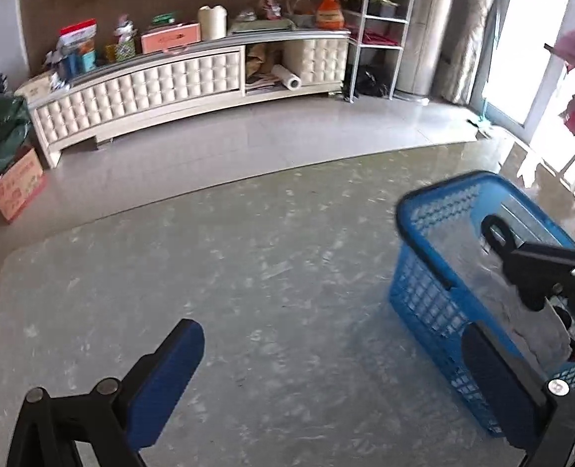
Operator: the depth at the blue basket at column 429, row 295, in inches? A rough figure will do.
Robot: 10
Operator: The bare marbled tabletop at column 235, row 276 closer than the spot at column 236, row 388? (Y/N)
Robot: N
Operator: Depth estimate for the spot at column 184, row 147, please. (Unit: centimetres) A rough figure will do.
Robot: 125
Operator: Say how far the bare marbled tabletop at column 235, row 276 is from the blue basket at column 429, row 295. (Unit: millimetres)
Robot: 210
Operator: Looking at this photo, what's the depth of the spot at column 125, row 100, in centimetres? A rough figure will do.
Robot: 117
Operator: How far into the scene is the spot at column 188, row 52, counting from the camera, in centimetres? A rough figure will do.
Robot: 113
